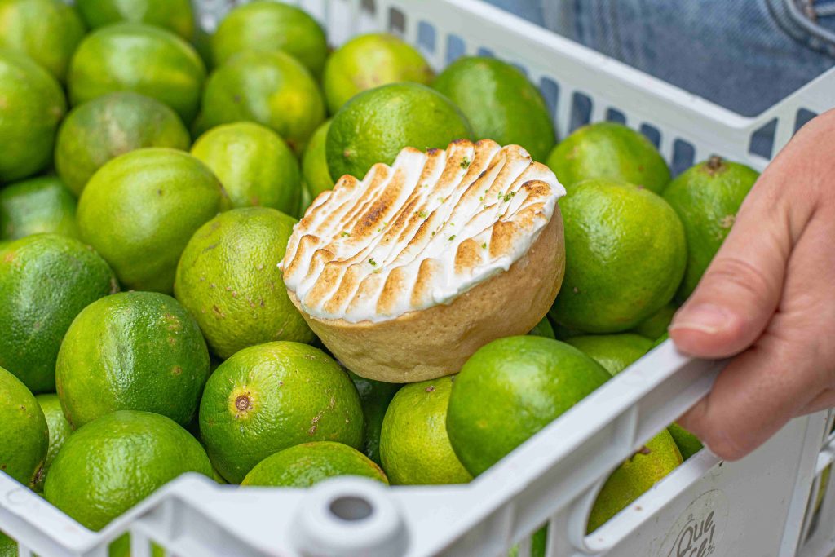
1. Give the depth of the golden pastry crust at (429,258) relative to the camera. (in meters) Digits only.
0.394
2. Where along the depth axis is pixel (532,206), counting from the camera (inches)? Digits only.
15.6
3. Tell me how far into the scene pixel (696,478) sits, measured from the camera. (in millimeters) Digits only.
374
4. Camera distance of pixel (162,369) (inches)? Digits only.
16.6
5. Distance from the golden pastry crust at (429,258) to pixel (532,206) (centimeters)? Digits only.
3.3
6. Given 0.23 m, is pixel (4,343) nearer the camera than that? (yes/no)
no
